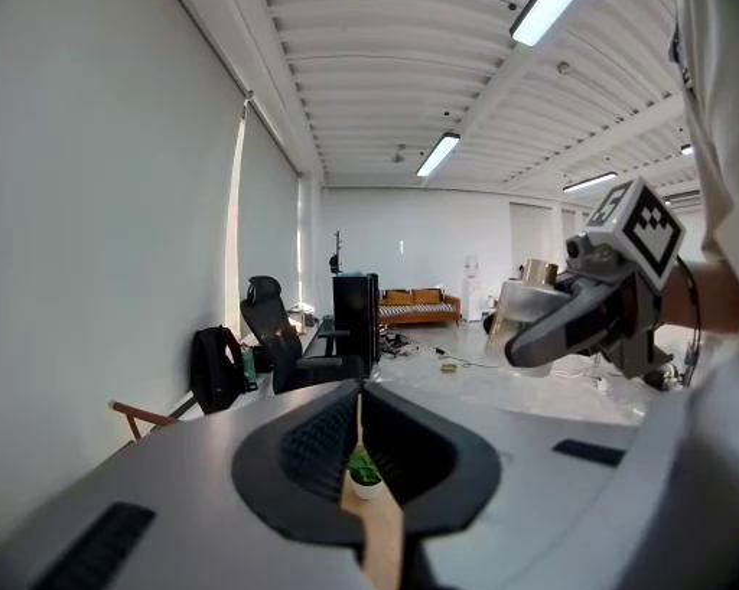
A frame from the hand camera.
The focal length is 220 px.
**Question:** From the camera's viewpoint, is point (158, 227) closer in than the container located at (530, 290)? It may not be in the frame, in which case answer 'missing'.
**Answer:** No

